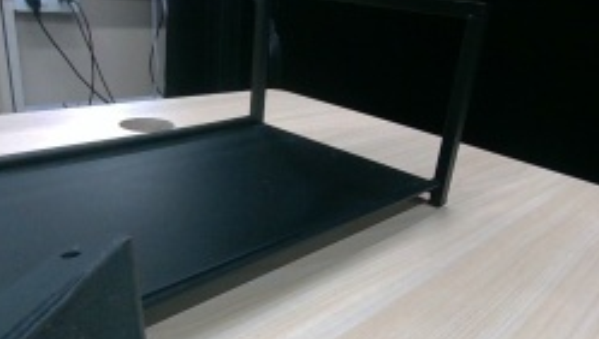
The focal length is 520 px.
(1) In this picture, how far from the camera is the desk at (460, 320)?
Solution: 24.6 centimetres
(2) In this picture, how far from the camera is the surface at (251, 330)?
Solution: 23.1 centimetres
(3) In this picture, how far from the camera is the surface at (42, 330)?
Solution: 6.8 centimetres
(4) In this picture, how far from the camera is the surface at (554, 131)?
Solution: 107.1 centimetres
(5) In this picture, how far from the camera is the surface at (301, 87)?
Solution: 152.3 centimetres
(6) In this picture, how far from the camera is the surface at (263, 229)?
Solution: 30.2 centimetres
